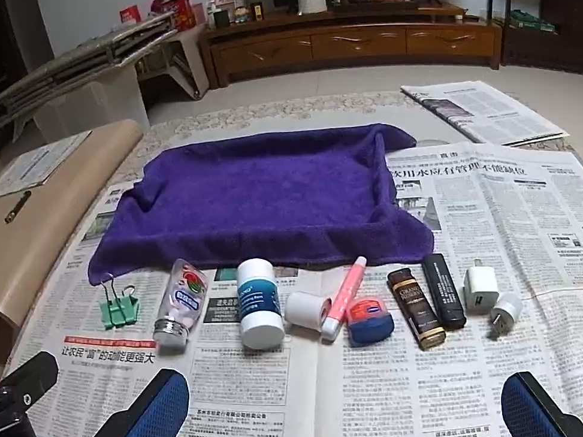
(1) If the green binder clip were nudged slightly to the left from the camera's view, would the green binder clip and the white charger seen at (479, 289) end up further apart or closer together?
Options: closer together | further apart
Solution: further apart
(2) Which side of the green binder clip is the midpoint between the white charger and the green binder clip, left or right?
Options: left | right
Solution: right
